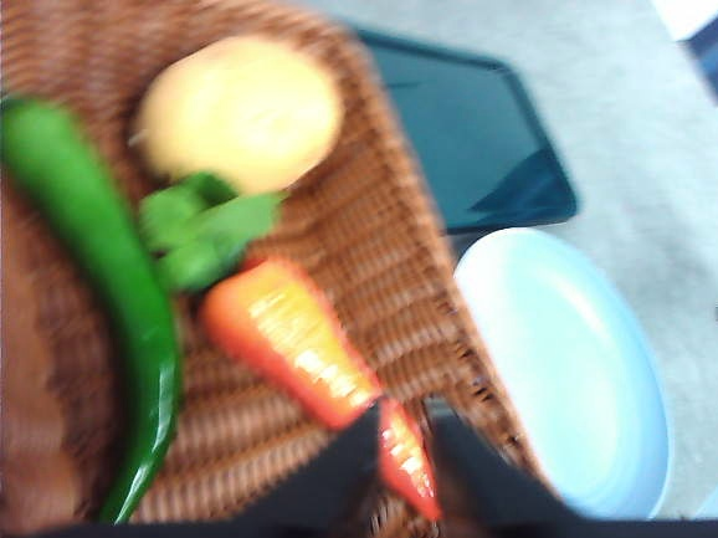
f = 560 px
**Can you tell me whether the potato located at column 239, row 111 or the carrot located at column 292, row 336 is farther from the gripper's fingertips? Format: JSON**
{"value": "potato"}

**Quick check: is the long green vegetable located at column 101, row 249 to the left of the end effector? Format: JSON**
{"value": true}

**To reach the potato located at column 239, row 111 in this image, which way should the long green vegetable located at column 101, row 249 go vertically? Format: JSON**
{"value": "up"}

